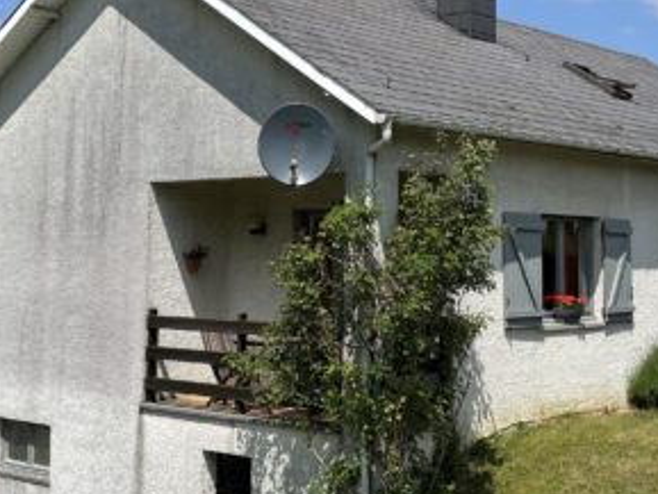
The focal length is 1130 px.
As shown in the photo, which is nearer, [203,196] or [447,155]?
[447,155]

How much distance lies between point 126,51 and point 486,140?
5.10m

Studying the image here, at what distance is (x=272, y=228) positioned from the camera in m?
15.3

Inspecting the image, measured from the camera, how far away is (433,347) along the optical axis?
11.7m

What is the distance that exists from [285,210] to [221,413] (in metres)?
3.13

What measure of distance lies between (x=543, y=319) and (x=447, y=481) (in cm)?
264

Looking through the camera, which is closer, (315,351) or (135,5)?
(315,351)

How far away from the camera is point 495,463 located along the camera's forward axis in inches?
505

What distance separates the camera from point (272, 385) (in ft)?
39.9

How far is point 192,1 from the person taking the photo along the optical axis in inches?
544

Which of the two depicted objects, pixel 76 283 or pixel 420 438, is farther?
pixel 76 283

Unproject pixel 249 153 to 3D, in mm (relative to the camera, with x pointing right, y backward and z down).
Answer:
(-920, -13180, -1089)

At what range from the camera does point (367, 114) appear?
11451 mm

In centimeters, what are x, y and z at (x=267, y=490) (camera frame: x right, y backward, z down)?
(-66, -1271, 263)

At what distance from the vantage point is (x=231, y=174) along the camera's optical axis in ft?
43.8

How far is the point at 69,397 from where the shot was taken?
1533 cm

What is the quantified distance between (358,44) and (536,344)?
14.2 ft

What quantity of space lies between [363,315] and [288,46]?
3030mm

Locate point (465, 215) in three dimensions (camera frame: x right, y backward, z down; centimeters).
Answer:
(140, -1157, -33)

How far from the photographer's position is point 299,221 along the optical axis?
49.4 feet

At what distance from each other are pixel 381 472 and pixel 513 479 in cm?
169
